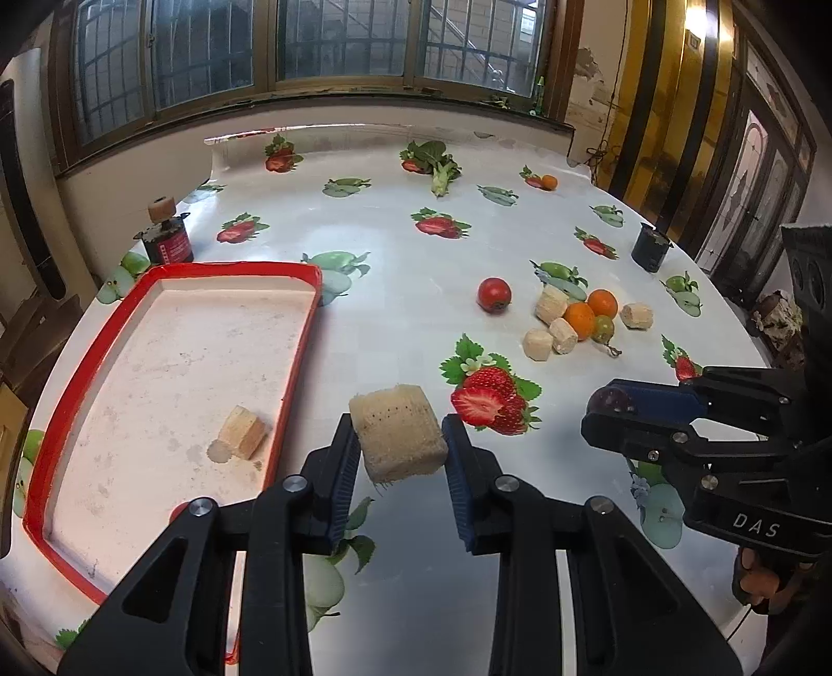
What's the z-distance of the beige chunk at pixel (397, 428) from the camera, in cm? About 11 centimeters
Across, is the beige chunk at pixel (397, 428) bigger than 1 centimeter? Yes
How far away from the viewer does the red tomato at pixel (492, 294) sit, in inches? About 11 inches
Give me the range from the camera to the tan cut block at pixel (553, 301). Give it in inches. About 11 inches
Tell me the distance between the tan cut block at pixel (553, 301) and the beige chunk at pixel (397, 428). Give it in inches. About 9 inches
